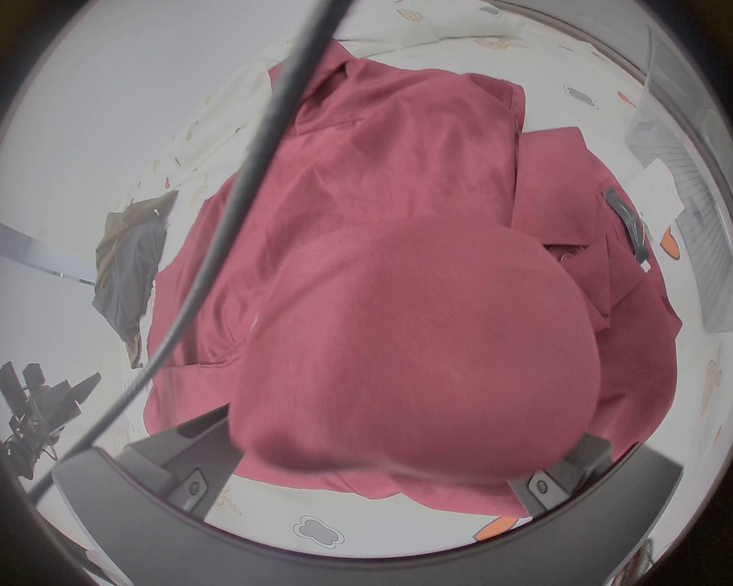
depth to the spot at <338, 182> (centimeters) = 13.6
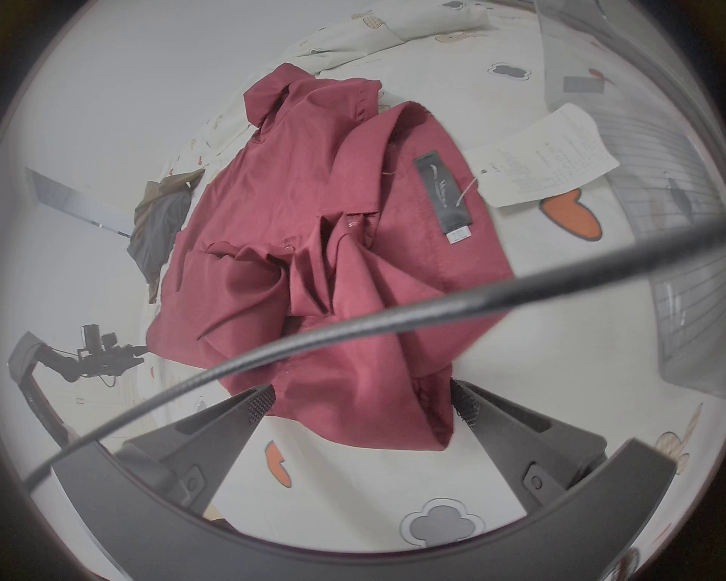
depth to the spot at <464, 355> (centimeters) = 8.5
